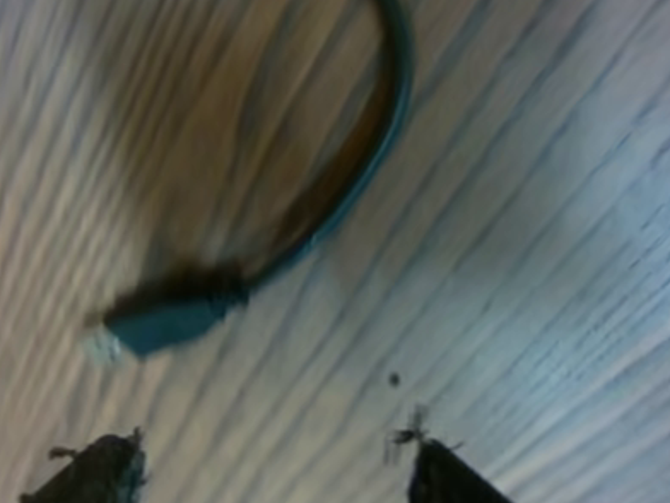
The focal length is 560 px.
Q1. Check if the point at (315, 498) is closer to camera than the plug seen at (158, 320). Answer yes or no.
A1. No.

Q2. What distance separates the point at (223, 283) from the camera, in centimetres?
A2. 13.9 centimetres.

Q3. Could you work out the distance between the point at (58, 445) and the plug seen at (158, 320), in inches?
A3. 2.5 inches.

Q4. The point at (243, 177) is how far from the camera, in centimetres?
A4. 12.6 centimetres.

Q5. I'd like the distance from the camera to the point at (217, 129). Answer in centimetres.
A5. 12.1 centimetres.

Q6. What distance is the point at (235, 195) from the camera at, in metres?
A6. 0.128 metres.

